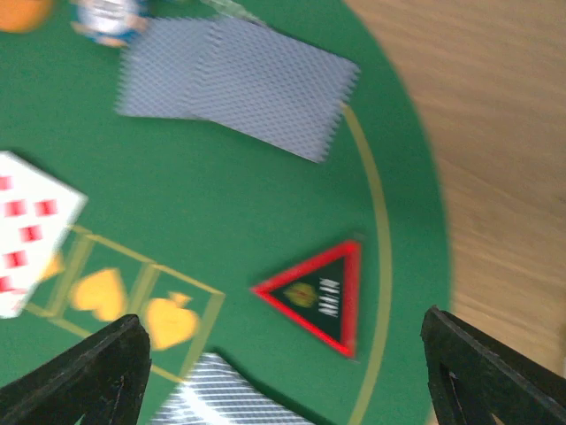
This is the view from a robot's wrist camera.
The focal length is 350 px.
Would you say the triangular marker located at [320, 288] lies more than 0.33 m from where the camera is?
no
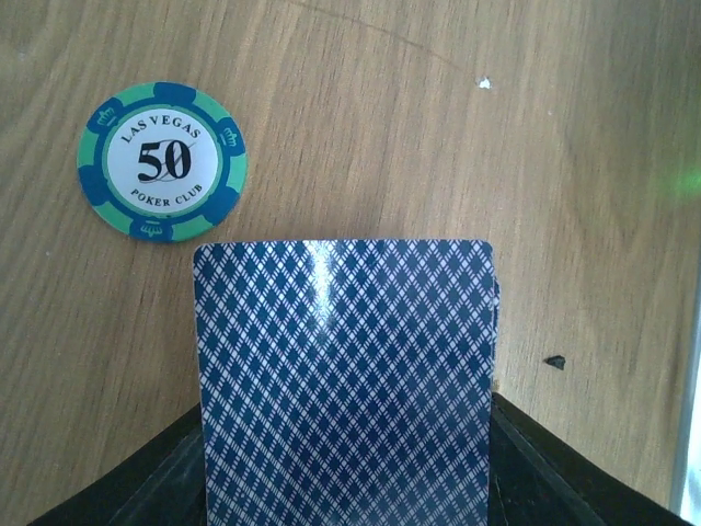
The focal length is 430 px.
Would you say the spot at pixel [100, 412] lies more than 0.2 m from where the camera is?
no
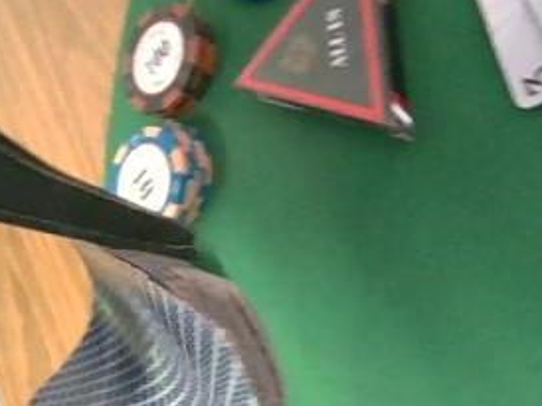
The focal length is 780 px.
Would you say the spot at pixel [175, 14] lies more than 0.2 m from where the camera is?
yes
